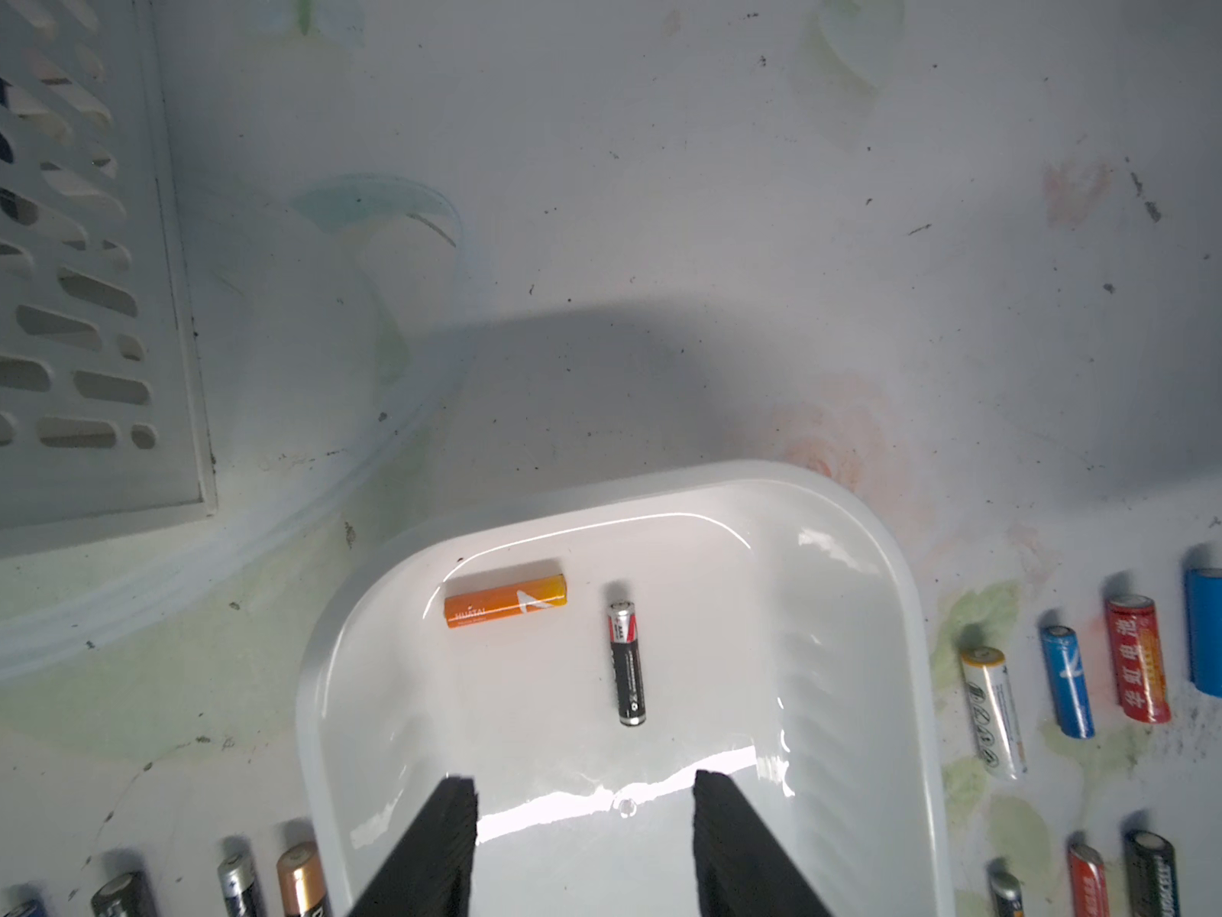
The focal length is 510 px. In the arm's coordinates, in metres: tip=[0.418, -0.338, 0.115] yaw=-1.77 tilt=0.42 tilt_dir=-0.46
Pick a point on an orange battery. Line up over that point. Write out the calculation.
Orange battery: pixel (541, 594)
Spot straight below the gripper: (555, 614)
Gap right in the picture ≈ -0.006 m
Gap up in the picture ≈ 0.009 m
Picture right, in the arm's axes = (cos(yaw), sin(yaw)) = (cos(-1.77), sin(-1.77)) = (-0.198, -0.980)
Picture up, in the arm's axes = (-sin(yaw), cos(yaw)) = (0.980, -0.198)
Move = gap right × picture right + gap up × picture up = -0.006 × (-0.198, -0.980) + 0.009 × (0.980, -0.198) = (0.010, 0.004) m
Goal = tip + move = (0.418, -0.338) + (0.010, 0.004) = (0.428, -0.334) m
Length of the move = √(0.010² + 0.004²) = 0.011 m
Already lined up (within 0.02 m)? 0.011 < 0.02, so yes
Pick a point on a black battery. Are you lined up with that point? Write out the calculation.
Black battery: pixel (1146, 848)
Spot straight below the gripper: (555, 614)
Gap right in the picture ≈ 0.252 m
Gap up in the picture ≈ -0.103 m
Picture right, in the arm's axes = (cos(yaw), sin(yaw)) = (cos(-1.77), sin(-1.77)) = (-0.198, -0.980)
Picture up, in the arm's axes = (-sin(yaw), cos(yaw)) = (0.980, -0.198)
Move = gap right × picture right + gap up × picture up = 0.252 × (-0.198, -0.980) + (-0.103) × (0.980, -0.198) = (-0.151, -0.227) m
Goal = tip + move = (0.418, -0.338) + (-0.151, -0.227) = (0.267, -0.565) m
Length of the move = √((-0.151)² + (-0.227)²) = 0.273 m
Lined up (within 0.02 m)? 0.273 ≥ 0.02, so no
